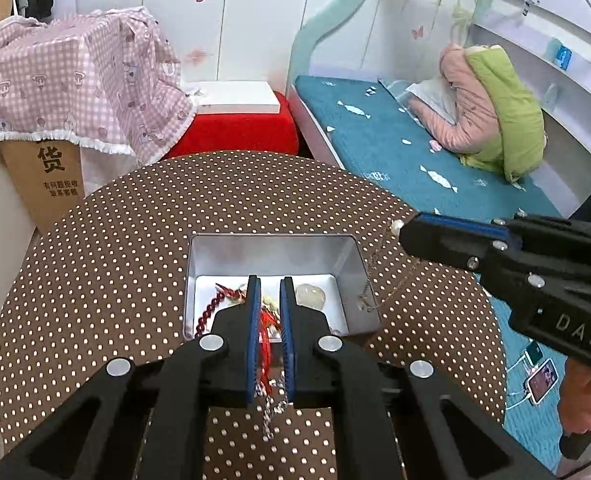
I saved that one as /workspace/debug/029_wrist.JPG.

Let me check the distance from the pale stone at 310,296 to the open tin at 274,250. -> 61 mm.
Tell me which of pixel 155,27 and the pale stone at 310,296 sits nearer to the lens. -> The pale stone at 310,296.
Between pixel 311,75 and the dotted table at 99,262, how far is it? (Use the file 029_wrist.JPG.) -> 1509 mm.
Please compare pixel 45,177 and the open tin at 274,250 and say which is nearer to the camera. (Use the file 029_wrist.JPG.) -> The open tin at 274,250.
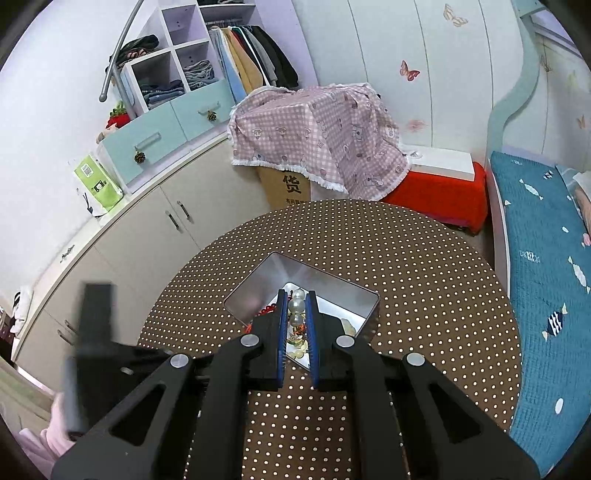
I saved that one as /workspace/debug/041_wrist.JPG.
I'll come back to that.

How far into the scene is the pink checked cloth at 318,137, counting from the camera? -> 808 mm.
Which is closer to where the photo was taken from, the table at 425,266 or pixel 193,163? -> The table at 425,266.
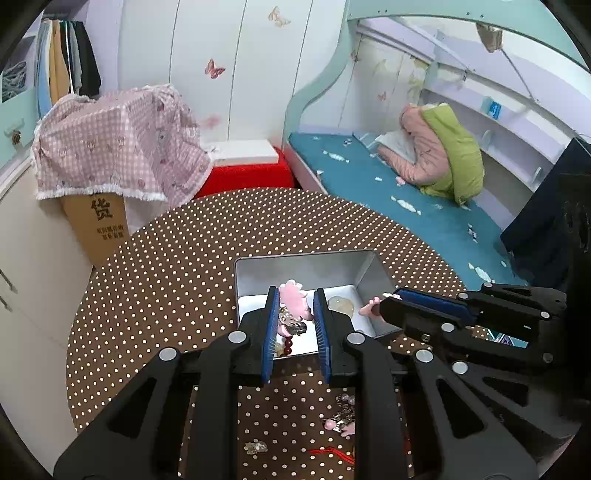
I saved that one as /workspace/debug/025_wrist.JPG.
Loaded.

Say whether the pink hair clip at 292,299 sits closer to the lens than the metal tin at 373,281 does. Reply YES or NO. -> YES.
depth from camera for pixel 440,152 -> 1008 mm.
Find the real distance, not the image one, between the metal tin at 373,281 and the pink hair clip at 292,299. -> 136 mm.
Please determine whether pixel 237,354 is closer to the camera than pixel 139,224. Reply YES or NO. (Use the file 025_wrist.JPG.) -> YES.
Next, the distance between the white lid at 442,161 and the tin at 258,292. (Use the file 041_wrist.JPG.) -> 1251 mm.
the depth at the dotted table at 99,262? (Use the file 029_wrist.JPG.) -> 268 mm.
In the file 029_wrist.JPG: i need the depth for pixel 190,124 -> 1144 mm.
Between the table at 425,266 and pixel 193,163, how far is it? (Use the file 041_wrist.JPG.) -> 992 mm.
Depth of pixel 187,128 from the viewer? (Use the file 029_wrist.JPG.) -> 1146 mm.
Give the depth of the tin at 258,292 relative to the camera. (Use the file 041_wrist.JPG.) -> 282 mm.
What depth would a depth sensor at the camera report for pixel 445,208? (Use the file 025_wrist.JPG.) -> 1085 mm.
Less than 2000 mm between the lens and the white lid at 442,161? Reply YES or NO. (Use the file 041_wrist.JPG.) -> YES.
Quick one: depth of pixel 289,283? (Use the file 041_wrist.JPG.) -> 319 mm.
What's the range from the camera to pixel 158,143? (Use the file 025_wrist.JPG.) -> 870 mm.
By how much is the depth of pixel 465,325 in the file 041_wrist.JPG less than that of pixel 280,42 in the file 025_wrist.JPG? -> 801 mm.
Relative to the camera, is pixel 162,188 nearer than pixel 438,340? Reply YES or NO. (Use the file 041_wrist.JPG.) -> NO.
